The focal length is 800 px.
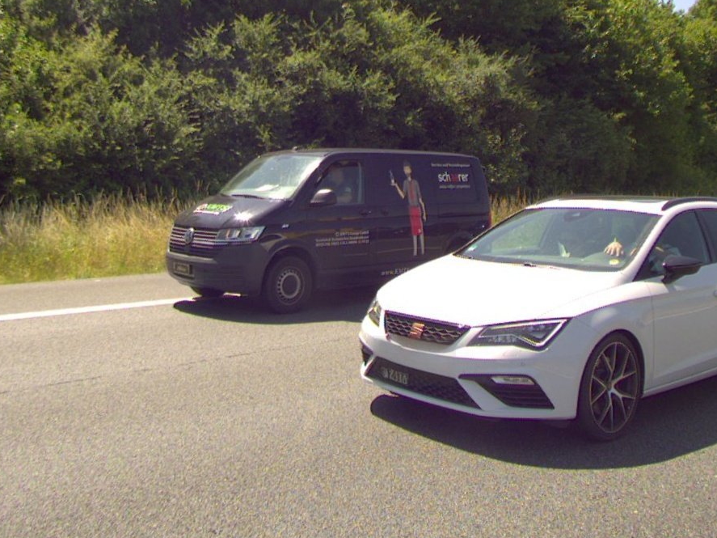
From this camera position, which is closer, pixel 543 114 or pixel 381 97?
pixel 381 97

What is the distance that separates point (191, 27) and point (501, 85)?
955 cm

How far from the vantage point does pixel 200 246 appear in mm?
9368

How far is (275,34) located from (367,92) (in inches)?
136

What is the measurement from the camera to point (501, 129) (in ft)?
80.1

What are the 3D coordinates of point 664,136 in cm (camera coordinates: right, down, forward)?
(1397, -587, 3717)

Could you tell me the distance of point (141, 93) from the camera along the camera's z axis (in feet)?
60.9

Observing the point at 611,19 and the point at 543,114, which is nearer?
the point at 543,114

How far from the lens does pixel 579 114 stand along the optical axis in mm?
29365

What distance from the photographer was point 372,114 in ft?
70.6

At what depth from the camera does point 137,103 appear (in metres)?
18.0

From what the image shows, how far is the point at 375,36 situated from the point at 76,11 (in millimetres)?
8663

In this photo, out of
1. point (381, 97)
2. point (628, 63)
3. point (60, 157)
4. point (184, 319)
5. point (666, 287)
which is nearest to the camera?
point (666, 287)

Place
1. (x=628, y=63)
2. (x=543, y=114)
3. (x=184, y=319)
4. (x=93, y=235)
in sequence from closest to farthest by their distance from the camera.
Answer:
1. (x=184, y=319)
2. (x=93, y=235)
3. (x=543, y=114)
4. (x=628, y=63)

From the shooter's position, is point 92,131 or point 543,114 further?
point 543,114

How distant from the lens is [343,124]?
70.7ft

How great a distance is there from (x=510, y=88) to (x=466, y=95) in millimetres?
2302

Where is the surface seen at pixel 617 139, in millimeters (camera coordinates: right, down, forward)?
(9427, -4565, 29571)

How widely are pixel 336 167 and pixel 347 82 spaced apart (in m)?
11.6

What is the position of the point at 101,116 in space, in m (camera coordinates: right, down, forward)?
(-5.82, -3.30, 17.67)

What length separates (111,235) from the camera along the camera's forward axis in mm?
14134

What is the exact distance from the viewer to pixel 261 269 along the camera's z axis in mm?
9063

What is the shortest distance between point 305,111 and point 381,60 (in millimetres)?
3170
